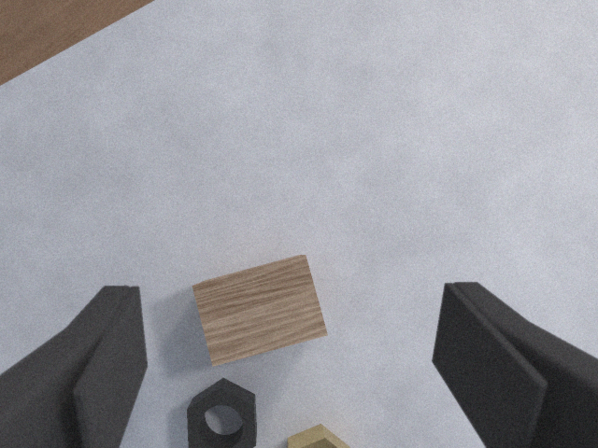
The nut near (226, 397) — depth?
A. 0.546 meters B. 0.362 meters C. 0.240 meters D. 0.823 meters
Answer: C. 0.240 meters
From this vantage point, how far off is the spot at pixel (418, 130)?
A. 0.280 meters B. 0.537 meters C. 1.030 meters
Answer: A. 0.280 meters
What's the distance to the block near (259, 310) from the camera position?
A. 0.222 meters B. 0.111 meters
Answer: A. 0.222 meters
